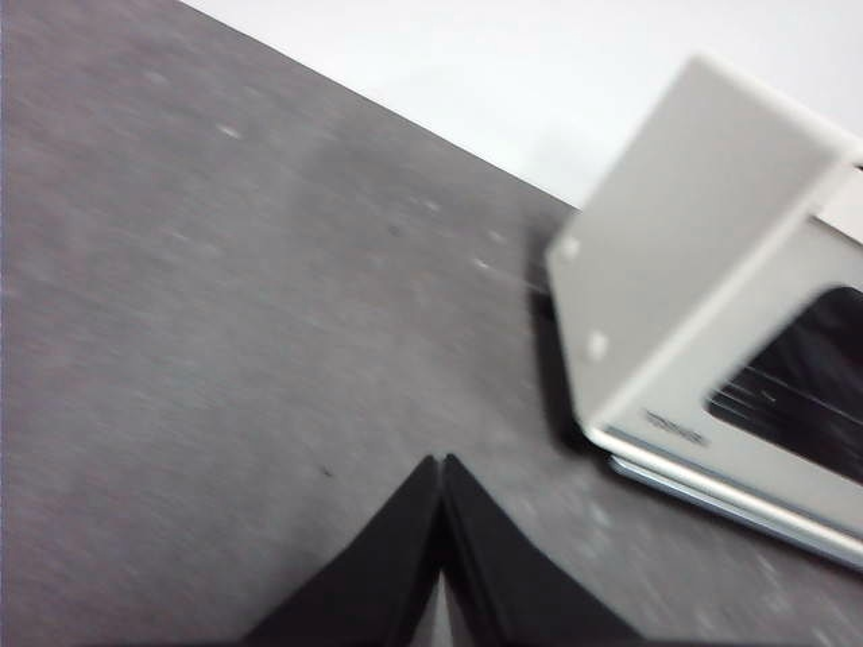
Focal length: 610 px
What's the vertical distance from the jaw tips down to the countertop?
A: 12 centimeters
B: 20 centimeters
A
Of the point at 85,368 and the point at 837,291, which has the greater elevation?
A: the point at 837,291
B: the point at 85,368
A
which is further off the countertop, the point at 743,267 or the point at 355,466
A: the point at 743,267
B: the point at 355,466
A
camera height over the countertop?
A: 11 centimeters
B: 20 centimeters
B
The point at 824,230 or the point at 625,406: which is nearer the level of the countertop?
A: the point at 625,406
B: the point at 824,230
A
